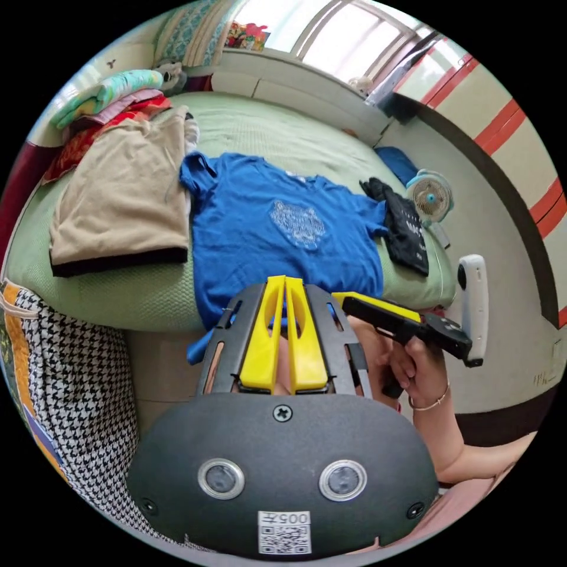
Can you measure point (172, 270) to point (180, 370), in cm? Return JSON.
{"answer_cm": 51.3}
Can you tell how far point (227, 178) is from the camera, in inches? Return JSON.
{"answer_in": 12.1}
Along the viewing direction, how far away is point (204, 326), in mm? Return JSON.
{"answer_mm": 262}
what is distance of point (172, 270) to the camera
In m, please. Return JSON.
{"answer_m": 0.230}
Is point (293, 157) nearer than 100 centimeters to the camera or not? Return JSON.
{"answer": true}
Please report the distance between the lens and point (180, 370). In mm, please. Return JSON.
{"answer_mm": 526}
